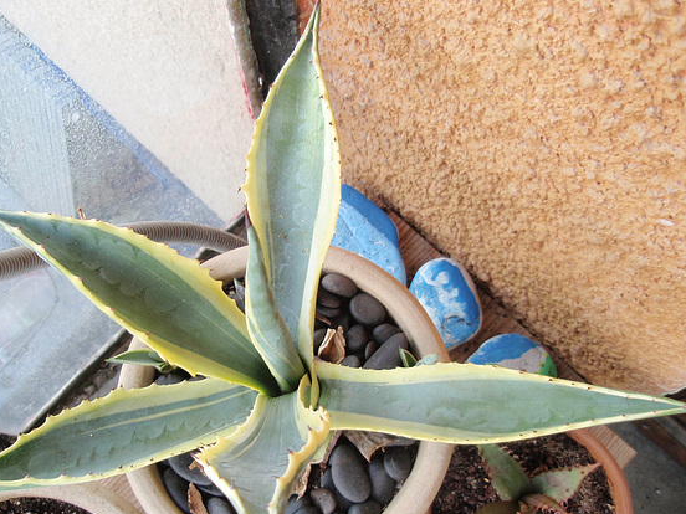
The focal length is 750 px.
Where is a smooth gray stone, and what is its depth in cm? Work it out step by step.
Location: (349, 473)
Endpoints: (338, 445), (361, 502)
Size in the image = √((361 − 338)² + (502 − 445)²) = 61 px
Physical size ≈ 5.3 cm
Depth = focal length × physical size ÷ size in the image = 750 × 5.3 ÷ 61 = 65.2 cm
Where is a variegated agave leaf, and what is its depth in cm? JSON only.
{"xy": [111, 436], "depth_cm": 55.9}
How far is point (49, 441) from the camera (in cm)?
53.8
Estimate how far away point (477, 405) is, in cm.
52.3
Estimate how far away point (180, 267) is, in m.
0.55
